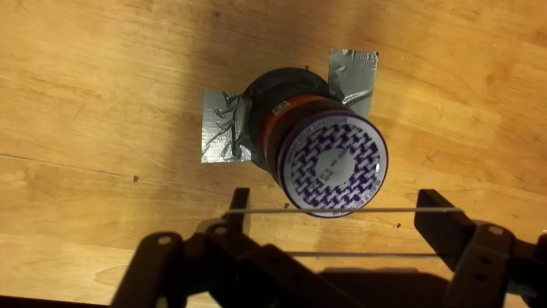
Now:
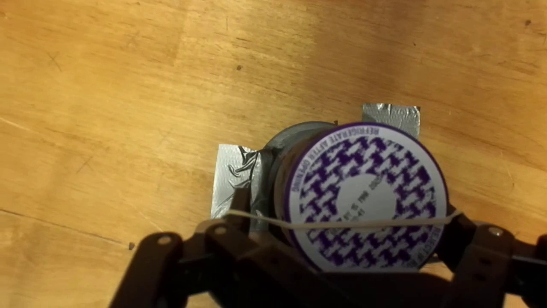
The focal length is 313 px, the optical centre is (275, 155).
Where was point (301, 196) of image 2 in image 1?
[292, 166]
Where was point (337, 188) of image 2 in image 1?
[316, 159]
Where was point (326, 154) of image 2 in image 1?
[310, 136]
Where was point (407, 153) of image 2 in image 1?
[365, 133]
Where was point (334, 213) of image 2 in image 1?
[313, 175]
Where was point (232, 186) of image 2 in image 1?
[218, 126]
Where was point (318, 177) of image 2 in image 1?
[303, 152]
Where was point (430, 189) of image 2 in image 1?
[377, 156]
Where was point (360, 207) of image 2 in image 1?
[330, 170]
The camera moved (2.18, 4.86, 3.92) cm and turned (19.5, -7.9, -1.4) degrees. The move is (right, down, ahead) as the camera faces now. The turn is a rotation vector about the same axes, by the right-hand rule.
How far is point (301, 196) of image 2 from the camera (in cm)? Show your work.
In image 1: (292, 166)
Lens distortion: small
With the camera's turn undone = (292, 166) rotated by (-19.5, 7.9, 1.4) degrees = (338, 281)
Disparity in y = 281 − 196 = 85 px
Pixels from centre = 281 − 155 = 126 px
Depth = (focal length × move down − pixels from centre × move ahead) ÷ disparity = (313 × 4.86 − 126 × 3.92) ÷ 85 = (1521.18 − 493.92) ÷ 85 = 1027.26 ÷ 85 = 12.1 cm
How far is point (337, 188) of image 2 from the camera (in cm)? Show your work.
In image 1: (316, 159)
Lens distortion: small
With the camera's turn undone = (316, 159) rotated by (-19.5, 7.9, 1.4) degrees = (364, 274)
Disparity in y = 274 − 188 = 86 px
Pixels from centre = 274 − 155 = 119 px
Depth = (focal length × move down − pixels from centre × move ahead) ÷ disparity = (313 × 4.86 − 119 × 3.92) ÷ 86 = (1521.18 − 466.48) ÷ 86 = 1054.7 ÷ 86 = 12.3 cm
